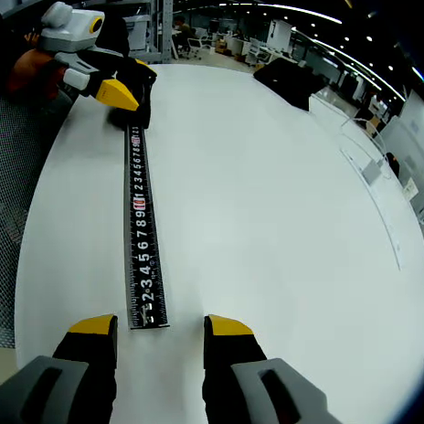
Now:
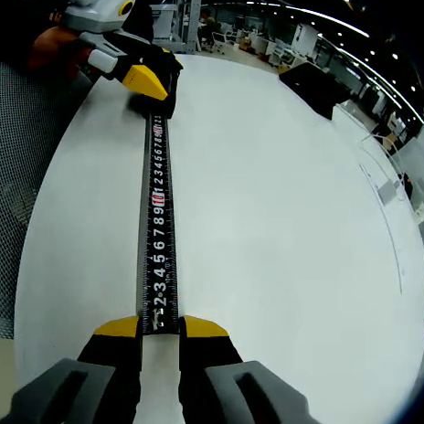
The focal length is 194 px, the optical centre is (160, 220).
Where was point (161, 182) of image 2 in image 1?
[141, 188]
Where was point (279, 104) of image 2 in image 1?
[255, 102]
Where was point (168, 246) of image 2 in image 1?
[151, 245]
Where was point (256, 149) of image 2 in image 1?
[233, 148]
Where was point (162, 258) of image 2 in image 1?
[146, 256]
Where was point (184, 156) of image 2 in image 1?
[162, 163]
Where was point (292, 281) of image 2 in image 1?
[280, 270]
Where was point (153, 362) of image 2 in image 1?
[149, 360]
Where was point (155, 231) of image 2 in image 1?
[138, 233]
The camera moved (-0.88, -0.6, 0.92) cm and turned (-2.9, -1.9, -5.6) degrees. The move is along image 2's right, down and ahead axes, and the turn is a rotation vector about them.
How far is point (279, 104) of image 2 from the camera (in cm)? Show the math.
Match in image 1: (255, 102)
Lens distortion: too large to triangulate
Estimated depth ≈ 28.7 cm
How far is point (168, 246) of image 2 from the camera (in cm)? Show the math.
Match in image 1: (151, 245)
Lens distortion: small
Without the rotation = (151, 245) rotated by (2.9, 1.9, 5.6) degrees = (156, 234)
Shift in x = 156 − 168 = -12 px
Pixels from centre = 156 − 160 = -4 px
Depth = (focal length × move right − pixels from centre × move ahead) / shift = (194 × (-0.88) − (-4) × 0.92) / (-12) = (-170.72 − (-3.68)) / (-12) = -167.04 / (-12) = 13.9 cm
